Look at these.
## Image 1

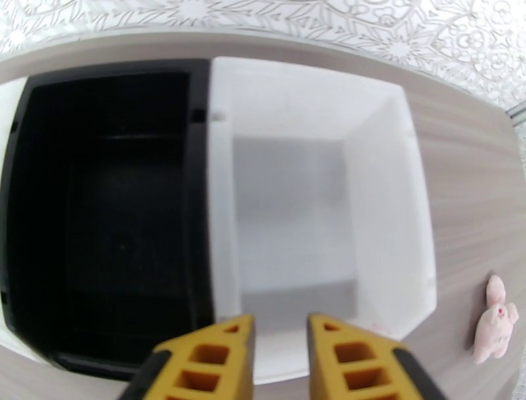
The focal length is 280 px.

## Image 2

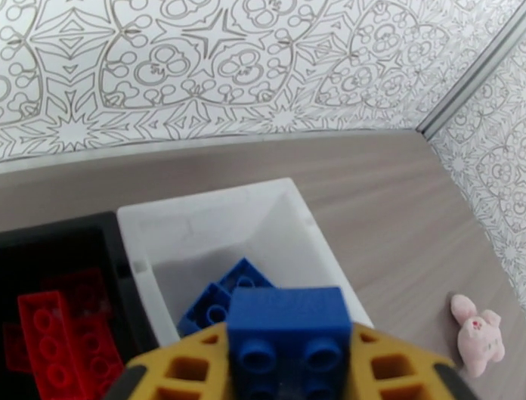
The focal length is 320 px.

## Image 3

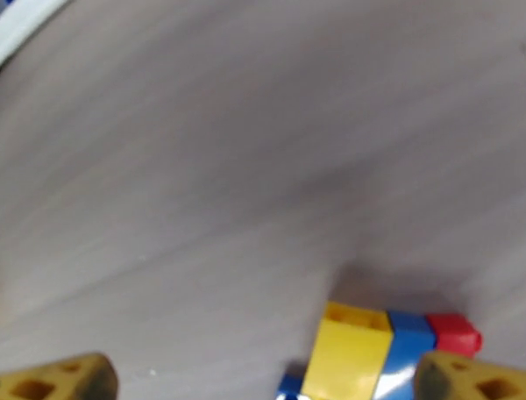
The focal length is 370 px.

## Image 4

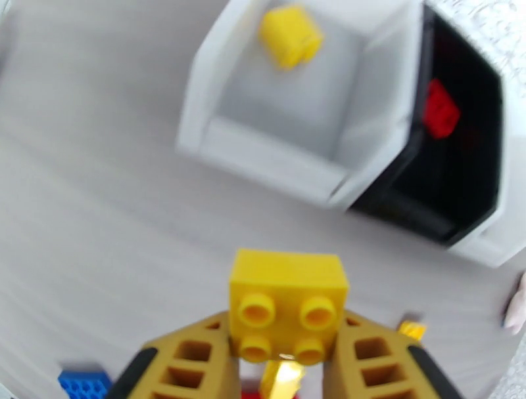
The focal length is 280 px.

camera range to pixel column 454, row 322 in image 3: 14 centimetres
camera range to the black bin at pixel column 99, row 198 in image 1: 16 centimetres
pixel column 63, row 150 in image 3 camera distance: 22 centimetres
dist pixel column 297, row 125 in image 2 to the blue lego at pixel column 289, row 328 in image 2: 36 centimetres
